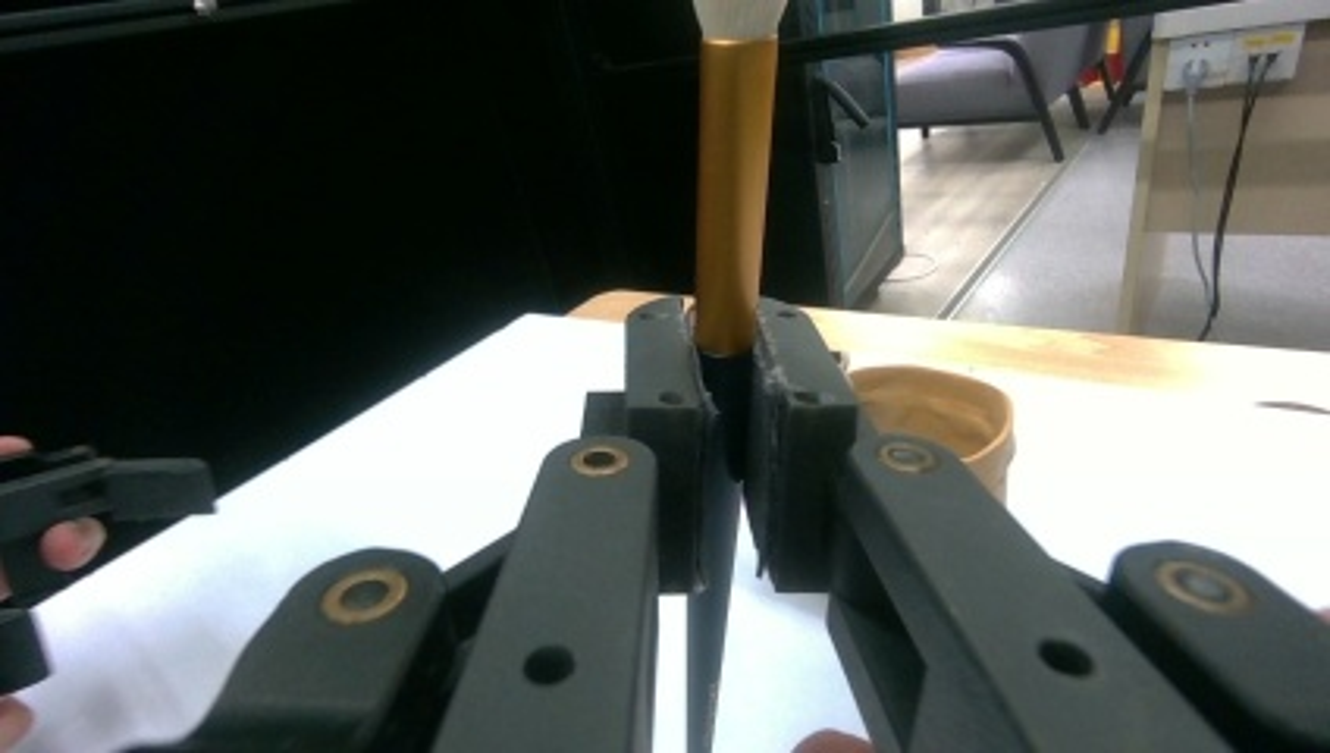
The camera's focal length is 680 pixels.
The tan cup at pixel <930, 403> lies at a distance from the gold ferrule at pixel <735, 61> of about 23 centimetres.
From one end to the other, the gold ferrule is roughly 4 centimetres.
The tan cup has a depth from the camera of 28 centimetres.
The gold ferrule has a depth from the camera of 8 centimetres.
